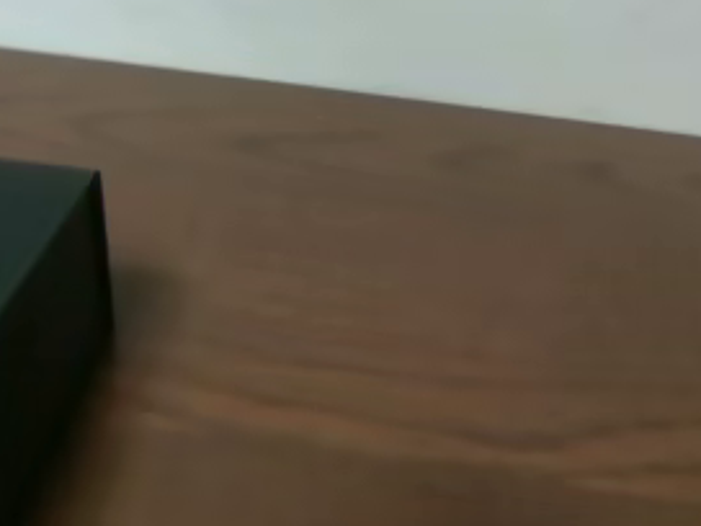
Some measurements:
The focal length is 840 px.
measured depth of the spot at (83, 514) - 0.298 meters
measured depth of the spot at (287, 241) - 0.445 meters
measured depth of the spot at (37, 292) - 0.282 meters
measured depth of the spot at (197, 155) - 0.514 meters
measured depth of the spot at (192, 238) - 0.441 meters
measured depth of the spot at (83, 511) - 0.299 meters
